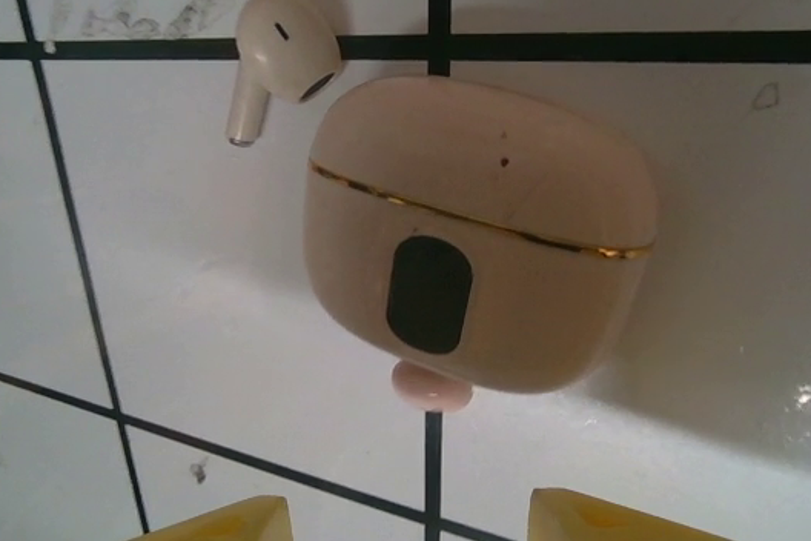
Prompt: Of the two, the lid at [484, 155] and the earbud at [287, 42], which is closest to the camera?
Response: the lid

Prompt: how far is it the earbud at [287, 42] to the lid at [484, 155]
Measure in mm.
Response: ~44 millimetres

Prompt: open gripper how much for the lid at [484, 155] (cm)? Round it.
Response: ~2 centimetres

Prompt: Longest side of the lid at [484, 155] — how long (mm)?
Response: ~52 millimetres

